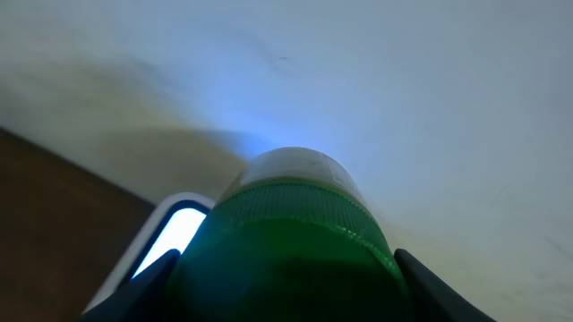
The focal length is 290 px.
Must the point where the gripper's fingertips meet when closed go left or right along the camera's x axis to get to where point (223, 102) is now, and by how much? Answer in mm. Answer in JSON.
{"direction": "left", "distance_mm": 44}

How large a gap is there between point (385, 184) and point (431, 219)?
0.049m

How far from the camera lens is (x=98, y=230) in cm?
26.0

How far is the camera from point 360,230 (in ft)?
0.227

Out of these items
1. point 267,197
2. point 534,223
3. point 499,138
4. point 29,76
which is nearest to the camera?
point 267,197

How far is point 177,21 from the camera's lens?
18.5cm

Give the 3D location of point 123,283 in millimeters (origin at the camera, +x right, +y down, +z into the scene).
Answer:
(-102, 78, 182)

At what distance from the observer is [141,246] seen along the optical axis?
19.5cm

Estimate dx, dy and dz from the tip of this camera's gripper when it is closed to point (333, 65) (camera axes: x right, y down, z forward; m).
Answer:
(0.031, -0.093, 0.084)

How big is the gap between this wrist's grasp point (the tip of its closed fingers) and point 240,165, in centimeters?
15.5

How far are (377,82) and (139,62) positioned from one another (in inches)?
6.55

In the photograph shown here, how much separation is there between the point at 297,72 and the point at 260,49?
2.7cm

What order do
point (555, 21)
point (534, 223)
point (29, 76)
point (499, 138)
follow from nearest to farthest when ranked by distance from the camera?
point (555, 21) < point (499, 138) < point (534, 223) < point (29, 76)

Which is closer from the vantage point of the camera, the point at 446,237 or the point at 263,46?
the point at 263,46

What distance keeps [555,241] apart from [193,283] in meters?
0.266

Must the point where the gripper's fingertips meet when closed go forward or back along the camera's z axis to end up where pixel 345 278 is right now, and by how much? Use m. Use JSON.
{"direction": "back", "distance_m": 0.027}

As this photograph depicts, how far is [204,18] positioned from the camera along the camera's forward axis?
0.180 m

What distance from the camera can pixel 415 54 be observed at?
0.165 metres

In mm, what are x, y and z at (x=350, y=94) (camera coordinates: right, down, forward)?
(43, -42, 187)

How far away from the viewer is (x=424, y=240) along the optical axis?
242mm

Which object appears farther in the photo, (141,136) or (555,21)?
(141,136)

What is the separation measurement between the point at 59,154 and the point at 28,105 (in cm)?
5.4

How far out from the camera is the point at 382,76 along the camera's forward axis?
17.6cm

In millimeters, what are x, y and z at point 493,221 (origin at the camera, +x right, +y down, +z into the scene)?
(157, 46, 216)

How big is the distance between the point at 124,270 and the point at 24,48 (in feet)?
0.629

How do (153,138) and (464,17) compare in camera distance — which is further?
(153,138)

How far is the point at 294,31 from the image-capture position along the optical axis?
0.173m
